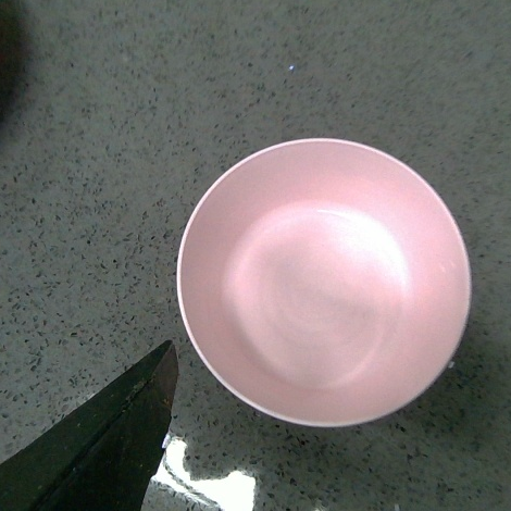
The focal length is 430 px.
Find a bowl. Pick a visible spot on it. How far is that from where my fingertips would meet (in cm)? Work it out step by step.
Where the fingertips would meet: at (346, 352), depth ≈ 10.0 cm
Bowl: at (325, 279), depth ≈ 22.0 cm
Forward = object depth - fingertip depth = 22.0 - 10.0 = 12.0 cm
Right of the fingertips ≈ -0.1 cm
Down from the fingertips ≈ -1.0 cm
Distance = √(forward² + right² + down²) = √(12.0² + (-0.1)² + (-1.0)²) = 12.0 cm
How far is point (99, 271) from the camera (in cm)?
21.1
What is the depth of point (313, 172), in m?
0.206
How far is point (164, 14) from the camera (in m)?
0.260
